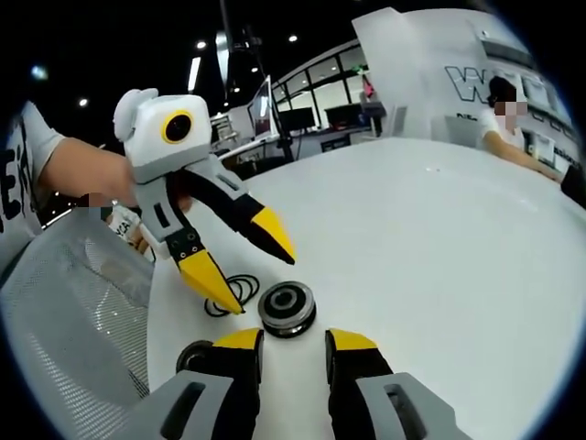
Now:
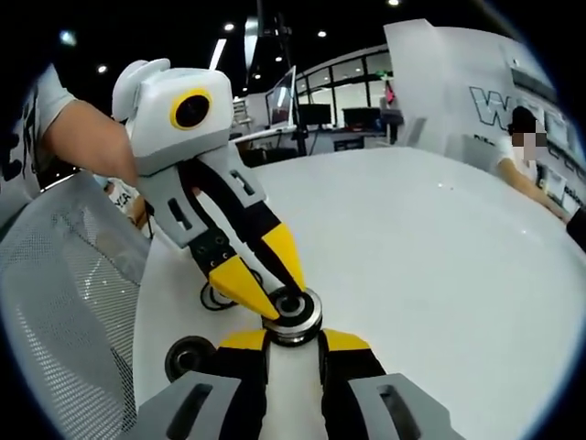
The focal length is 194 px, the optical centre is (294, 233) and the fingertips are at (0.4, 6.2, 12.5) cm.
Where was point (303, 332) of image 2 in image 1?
[297, 323]
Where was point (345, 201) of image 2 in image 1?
[333, 198]
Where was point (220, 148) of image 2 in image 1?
[205, 159]
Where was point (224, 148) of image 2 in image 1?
[208, 157]
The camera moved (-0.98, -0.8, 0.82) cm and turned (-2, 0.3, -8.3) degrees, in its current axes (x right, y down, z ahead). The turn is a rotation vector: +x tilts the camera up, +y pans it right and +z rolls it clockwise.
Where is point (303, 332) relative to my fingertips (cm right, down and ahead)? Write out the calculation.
In image 1: (297, 323)
Lens distortion: too large to triangulate
Depth by eye ~ 10.8 cm
Right of the camera ~ 0.5 cm
Down from the camera ~ 6.0 cm
Offset = (right, down, depth) - fingertips = (0.5, 6.0, 10.8) - (0.4, 6.2, 12.5) = (0.1, -0.2, -1.7) cm
If I closed now, would that point be between the fingertips? yes
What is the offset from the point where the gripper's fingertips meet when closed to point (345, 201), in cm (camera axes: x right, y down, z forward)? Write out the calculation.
In image 1: (333, 198)
Lens distortion: small
Corrected for the turn = (333, 198) rotated by (2, -0.3, 8.3) degrees = (337, 197)
Shift in x = 337 - 345 = -8 px, too small to triangulate
Depth by eye ~ 28.9 cm
Right of the camera ~ 7.8 cm
Down from the camera ~ -5.0 cm
Offset = (right, down, depth) - fingertips = (7.8, -5.0, 28.9) - (0.4, 6.2, 12.5) = (7.4, -11.2, 16.4) cm
If I closed now, would that point be between the fingertips? no
